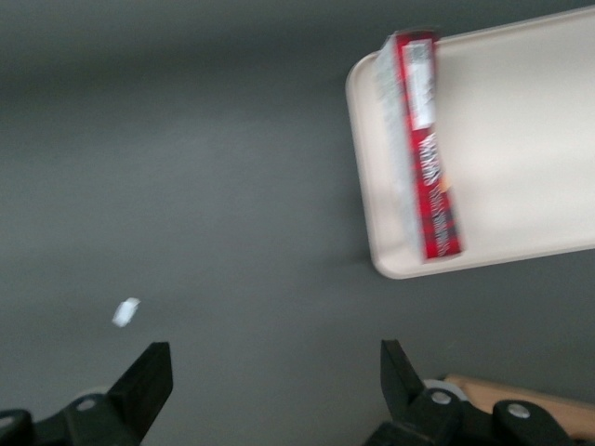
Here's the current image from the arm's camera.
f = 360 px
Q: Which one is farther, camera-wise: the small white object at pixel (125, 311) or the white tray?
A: the small white object
